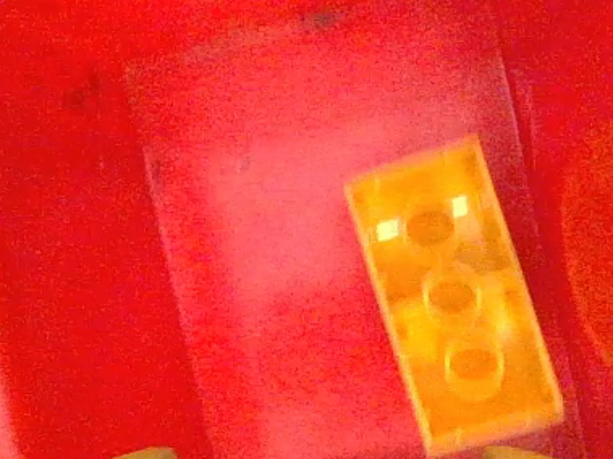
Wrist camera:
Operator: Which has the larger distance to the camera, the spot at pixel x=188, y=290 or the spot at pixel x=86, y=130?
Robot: My answer is the spot at pixel x=188, y=290.
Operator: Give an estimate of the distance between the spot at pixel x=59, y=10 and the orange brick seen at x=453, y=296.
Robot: My estimate is 9.9 cm.
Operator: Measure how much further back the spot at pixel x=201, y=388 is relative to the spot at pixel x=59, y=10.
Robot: Close to 5.0 cm.
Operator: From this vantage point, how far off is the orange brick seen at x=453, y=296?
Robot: About 13.9 cm.
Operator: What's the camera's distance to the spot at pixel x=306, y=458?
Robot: Somewhere near 16.9 cm.
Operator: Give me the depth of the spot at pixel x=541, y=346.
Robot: About 13.7 cm.
